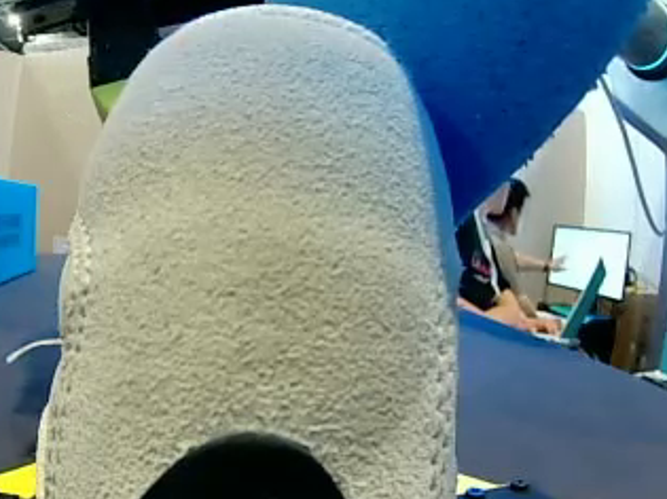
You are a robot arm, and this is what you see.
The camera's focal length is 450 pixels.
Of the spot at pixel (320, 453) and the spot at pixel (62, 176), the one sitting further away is the spot at pixel (62, 176).
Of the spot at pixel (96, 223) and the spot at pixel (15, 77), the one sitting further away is the spot at pixel (15, 77).
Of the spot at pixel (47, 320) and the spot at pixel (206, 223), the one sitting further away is the spot at pixel (47, 320).
